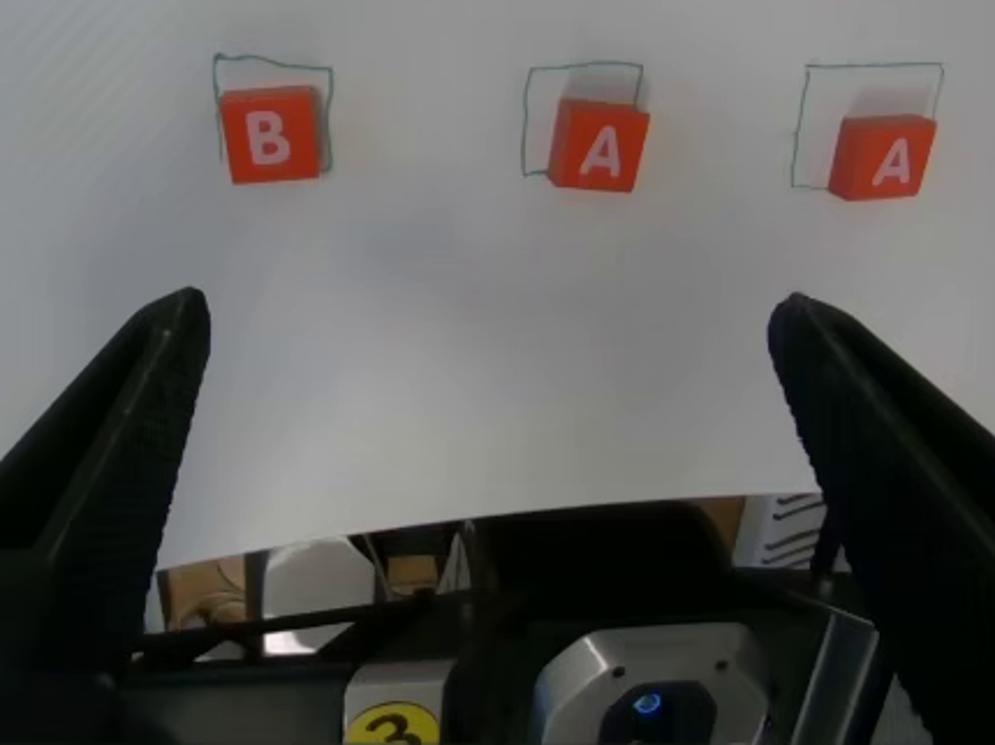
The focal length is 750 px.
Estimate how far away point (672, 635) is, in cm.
41.0
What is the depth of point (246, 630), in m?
0.374
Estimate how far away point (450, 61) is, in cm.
25.9
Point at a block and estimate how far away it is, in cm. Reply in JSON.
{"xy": [885, 144], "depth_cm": 27.8}
